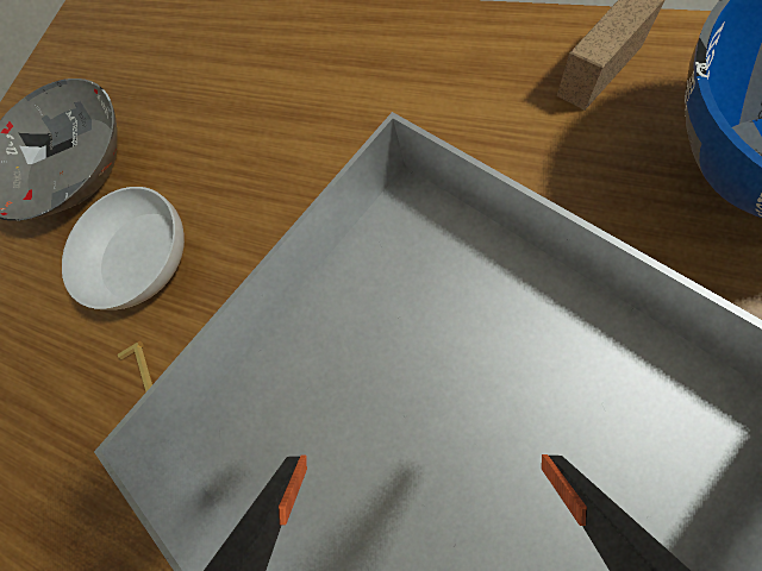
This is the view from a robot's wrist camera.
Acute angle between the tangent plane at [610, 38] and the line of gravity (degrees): 90
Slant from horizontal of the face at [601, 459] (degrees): 0
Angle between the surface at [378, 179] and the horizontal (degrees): 90
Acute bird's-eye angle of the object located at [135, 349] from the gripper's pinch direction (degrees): 62
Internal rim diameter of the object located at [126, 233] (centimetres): 9.3
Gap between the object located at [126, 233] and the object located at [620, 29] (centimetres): 28.6
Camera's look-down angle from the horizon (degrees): 70
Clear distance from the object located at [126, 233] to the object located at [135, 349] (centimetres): 2.6
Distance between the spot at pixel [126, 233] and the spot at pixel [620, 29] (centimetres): 38.0
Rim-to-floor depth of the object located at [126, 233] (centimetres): 2.1
